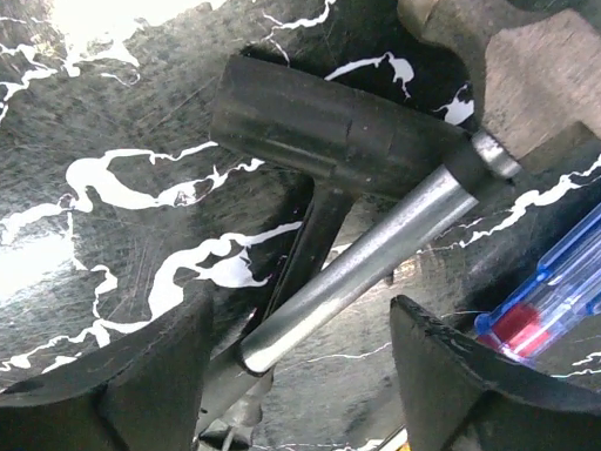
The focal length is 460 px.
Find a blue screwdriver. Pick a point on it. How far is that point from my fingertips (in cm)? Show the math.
Where the fingertips would meet: at (299, 304), depth ≈ 14.9 cm
Blue screwdriver: at (598, 264), depth ≈ 13.1 cm
Ahead = object depth - fingertip depth = 13.1 - 14.9 = -1.8 cm
Right of the fingertips ≈ 8.6 cm
Down from the fingertips ≈ -1.4 cm
Straight-line distance = √(ahead² + right² + down²) = √((-1.8)² + 8.6² + (-1.4)²) = 8.9 cm
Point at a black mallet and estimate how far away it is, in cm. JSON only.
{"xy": [340, 135], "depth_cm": 9.9}
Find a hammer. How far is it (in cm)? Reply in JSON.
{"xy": [398, 246], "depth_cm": 10.0}
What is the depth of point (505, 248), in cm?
14.8
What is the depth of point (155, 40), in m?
0.11
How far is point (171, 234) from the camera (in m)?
0.14
